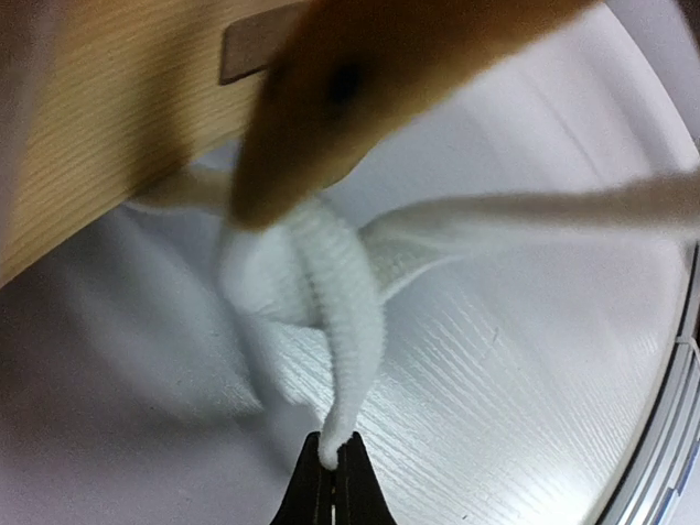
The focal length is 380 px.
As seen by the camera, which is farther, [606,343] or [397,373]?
[606,343]

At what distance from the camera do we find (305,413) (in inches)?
4.27

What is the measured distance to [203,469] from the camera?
0.095 m

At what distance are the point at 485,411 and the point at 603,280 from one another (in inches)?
4.03

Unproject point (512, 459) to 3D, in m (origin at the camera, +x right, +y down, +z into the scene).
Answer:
(0.068, 0.082, 0.132)

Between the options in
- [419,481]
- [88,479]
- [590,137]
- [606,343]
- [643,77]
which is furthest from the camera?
[643,77]

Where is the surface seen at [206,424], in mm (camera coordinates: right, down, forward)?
(-42, 48, 98)

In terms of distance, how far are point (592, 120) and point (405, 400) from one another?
204 mm

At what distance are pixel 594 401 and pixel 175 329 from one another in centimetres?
19.1

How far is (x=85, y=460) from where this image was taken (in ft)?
0.271

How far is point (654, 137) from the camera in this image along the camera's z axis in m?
0.231

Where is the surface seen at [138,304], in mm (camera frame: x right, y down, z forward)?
(-61, 12, 97)

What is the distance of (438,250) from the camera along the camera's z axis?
0.130m

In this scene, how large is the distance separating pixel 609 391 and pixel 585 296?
56mm

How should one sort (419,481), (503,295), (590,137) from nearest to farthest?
(419,481) → (503,295) → (590,137)

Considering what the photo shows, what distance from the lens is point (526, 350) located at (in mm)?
142

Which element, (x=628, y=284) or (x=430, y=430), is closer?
(x=430, y=430)

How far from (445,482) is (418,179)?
11.4cm

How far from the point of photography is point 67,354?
8.6cm

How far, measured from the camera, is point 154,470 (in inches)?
3.54

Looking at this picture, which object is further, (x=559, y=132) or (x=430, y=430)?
(x=559, y=132)

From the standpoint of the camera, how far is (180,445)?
0.309ft

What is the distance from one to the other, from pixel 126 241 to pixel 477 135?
0.142 metres
